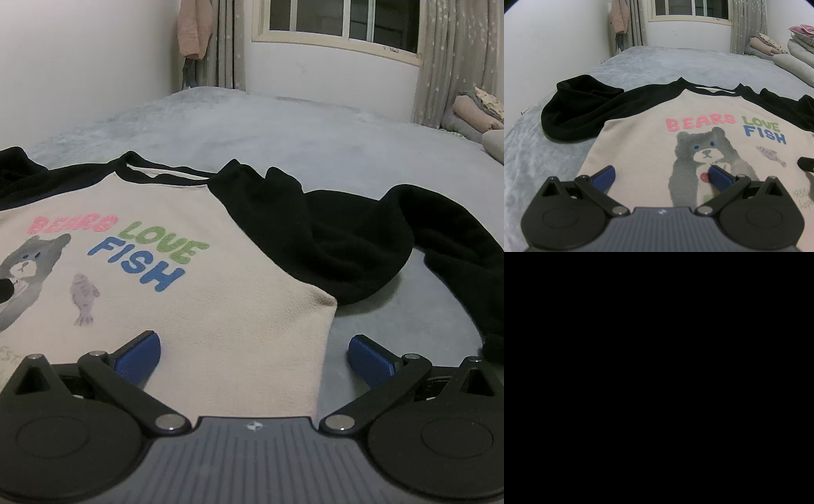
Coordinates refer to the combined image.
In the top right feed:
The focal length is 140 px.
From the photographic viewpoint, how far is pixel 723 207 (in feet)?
0.202

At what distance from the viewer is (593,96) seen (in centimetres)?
23.0

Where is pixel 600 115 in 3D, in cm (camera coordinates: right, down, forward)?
(-9.5, -2.9, 20.8)

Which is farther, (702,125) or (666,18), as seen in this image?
(666,18)

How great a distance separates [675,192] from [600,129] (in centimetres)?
13.9

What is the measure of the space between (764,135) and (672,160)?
0.485ft

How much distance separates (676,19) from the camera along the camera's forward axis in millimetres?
1825

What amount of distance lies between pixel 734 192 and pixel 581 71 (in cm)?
180.5

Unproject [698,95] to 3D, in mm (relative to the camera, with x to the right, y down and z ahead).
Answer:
(73, -76, 275)

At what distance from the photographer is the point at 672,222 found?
5.4cm

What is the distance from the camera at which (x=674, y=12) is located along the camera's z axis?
1.829 meters

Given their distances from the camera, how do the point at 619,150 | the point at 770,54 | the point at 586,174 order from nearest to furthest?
the point at 586,174 < the point at 619,150 < the point at 770,54

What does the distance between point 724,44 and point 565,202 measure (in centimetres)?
271.7

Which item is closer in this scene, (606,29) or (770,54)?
(770,54)

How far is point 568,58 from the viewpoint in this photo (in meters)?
1.096

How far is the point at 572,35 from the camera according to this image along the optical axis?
1.047m

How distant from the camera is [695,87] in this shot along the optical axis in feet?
0.962
